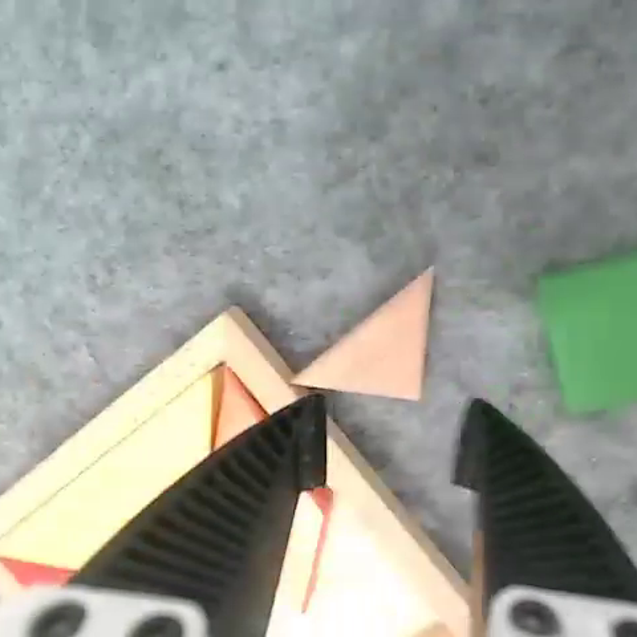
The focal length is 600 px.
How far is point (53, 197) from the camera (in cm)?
16.5
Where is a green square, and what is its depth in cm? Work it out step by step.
Position in the image: (627, 327)
Endpoints: (616, 258), (636, 401)
Size in the image = √((636 - 616)² + (401 - 258)²) = 144 px
Real size ≈ 3.7 cm
Depth = focal length × real size / size in the image = 600 × 3.7 / 144 = 15.4 cm
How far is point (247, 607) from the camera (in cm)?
8.3
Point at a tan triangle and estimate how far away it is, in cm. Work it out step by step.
Position in the image: (374, 353)
Endpoints: (361, 323), (419, 395)
Size in the image = √((419 - 361)² + (395 - 323)²) = 92 px
Real size ≈ 2.5 cm
Depth = focal length × real size / size in the image = 600 × 2.5 / 92 = 16.3 cm
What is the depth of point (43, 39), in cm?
15.6
